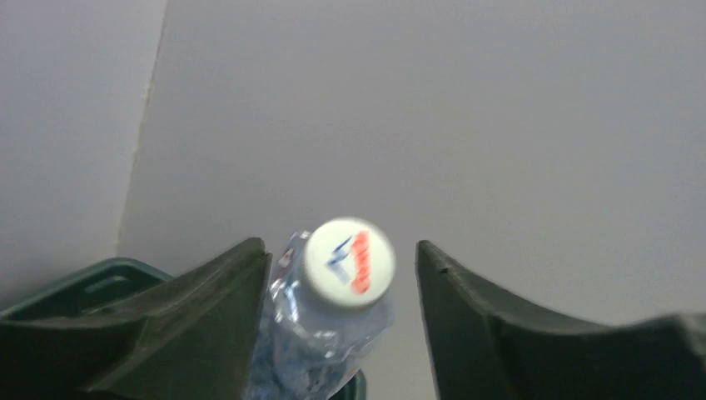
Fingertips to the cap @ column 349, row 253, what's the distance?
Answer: 3.1 cm in a straight line.
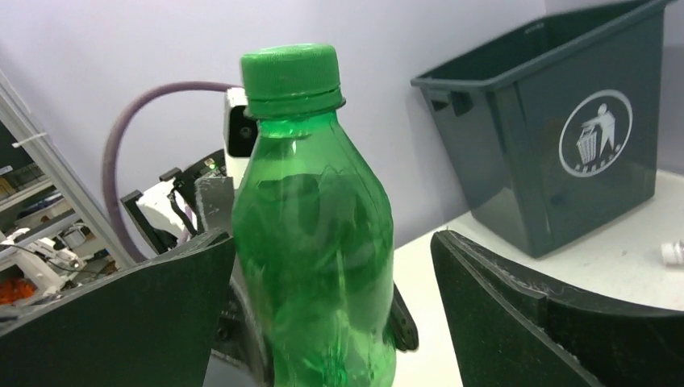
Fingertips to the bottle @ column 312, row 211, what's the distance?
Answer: 5.0 cm in a straight line.
